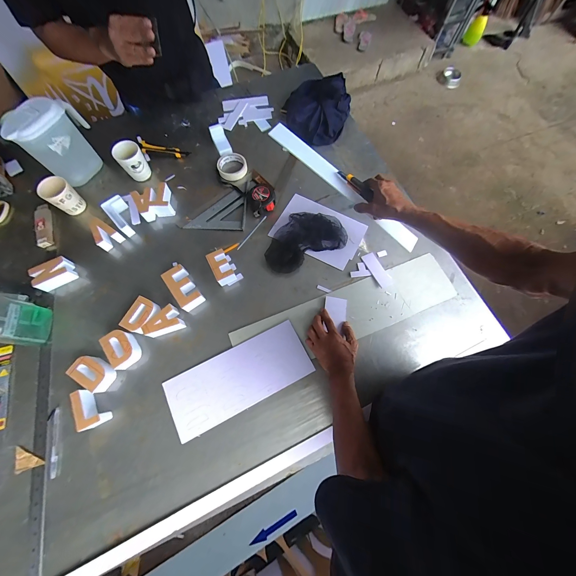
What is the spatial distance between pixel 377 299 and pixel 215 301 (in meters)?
0.44

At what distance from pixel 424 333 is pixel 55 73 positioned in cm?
187.0

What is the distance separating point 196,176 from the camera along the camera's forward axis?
0.79 meters

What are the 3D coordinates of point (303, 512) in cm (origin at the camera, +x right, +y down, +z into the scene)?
(6.6, 96.1, 106.7)

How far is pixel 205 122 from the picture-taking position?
86.4 centimetres

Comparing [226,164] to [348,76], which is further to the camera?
[348,76]

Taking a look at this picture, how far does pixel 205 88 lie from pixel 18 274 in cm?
86.2

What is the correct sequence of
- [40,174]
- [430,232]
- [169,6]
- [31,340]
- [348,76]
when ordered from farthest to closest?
[348,76]
[40,174]
[169,6]
[31,340]
[430,232]

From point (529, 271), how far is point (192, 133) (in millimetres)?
999

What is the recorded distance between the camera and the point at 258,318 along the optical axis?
2.134 feet

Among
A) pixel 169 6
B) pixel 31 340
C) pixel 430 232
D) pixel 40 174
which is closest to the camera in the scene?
pixel 430 232

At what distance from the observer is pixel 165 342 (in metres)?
0.63

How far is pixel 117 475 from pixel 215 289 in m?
0.45

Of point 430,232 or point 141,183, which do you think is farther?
point 141,183

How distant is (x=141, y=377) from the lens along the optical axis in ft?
1.97

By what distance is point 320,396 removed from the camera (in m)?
0.59

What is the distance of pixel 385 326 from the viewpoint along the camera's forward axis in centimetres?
64.8

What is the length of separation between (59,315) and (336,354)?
71.5 cm

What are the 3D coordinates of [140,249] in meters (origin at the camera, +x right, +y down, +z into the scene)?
(-0.415, -0.109, 0.702)

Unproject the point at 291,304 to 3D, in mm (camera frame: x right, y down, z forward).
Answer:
(10, 44, 664)

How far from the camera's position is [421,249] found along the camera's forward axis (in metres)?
0.72

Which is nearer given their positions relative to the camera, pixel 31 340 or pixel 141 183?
pixel 31 340

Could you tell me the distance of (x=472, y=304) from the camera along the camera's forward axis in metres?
0.68
